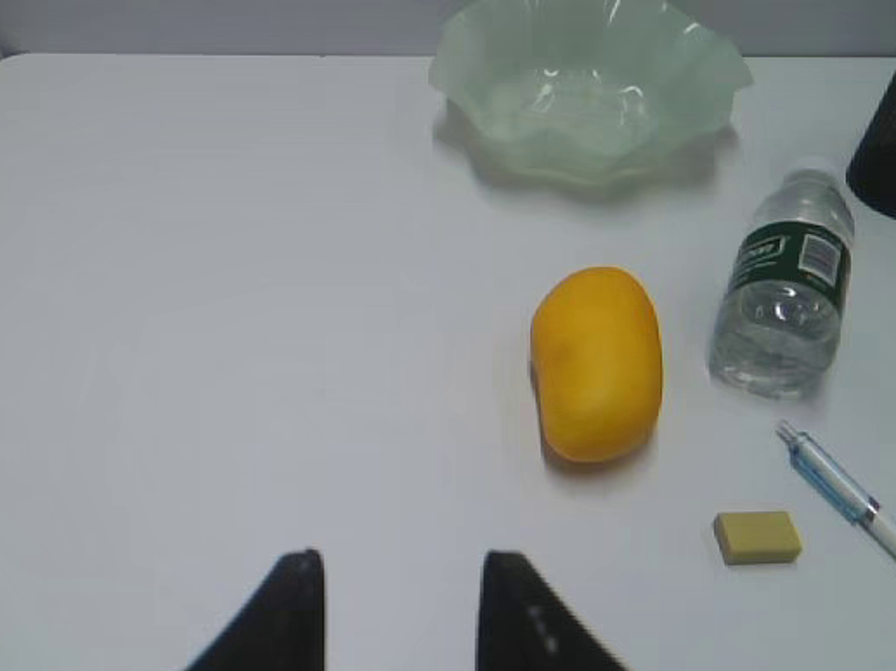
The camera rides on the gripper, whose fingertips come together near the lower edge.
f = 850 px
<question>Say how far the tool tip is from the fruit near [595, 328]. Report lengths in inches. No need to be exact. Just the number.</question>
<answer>12</answer>
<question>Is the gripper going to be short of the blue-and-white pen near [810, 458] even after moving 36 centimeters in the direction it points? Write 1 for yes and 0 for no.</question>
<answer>0</answer>
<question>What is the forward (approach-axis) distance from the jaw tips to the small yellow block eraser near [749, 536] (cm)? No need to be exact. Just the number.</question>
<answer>24</answer>
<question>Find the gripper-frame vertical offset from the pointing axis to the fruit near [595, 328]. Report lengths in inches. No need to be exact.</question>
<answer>down: 2</answer>
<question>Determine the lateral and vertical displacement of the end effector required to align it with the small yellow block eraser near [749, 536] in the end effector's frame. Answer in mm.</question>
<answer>right: 161, down: 125</answer>
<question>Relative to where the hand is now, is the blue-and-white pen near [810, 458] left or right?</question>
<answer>right</answer>
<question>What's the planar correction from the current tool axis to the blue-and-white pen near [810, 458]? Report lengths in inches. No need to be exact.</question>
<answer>right: 8, down: 4</answer>
